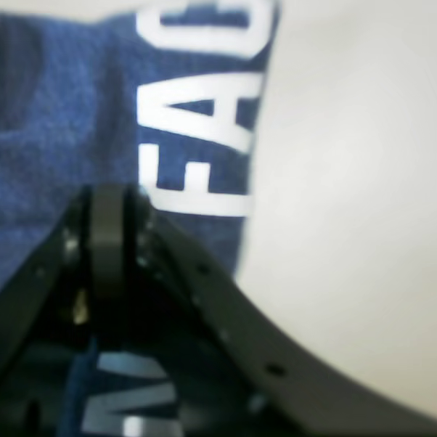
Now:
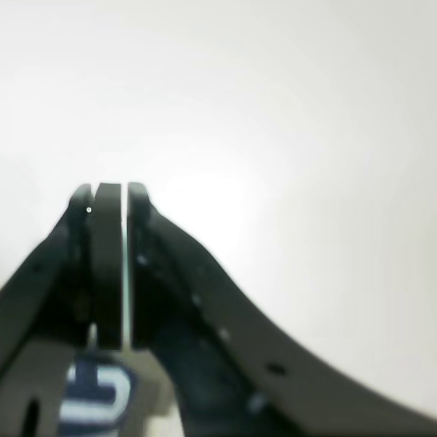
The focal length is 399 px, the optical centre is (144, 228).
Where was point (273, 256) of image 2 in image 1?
out of view
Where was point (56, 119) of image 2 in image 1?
out of view
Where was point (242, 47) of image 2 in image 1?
out of view
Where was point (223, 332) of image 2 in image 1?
on the gripper
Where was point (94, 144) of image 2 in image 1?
out of view
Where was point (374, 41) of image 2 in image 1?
out of view
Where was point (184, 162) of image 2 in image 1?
out of view
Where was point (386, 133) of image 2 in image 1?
out of view
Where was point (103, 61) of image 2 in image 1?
out of view
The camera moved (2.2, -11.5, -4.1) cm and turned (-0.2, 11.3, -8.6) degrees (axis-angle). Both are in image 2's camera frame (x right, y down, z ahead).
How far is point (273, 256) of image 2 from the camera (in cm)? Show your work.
In image 1: out of view, so can't triangulate
Estimated depth ≈ 16.9 cm
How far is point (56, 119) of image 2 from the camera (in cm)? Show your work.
In image 1: out of view, so can't triangulate
Estimated depth ≈ 17.4 cm
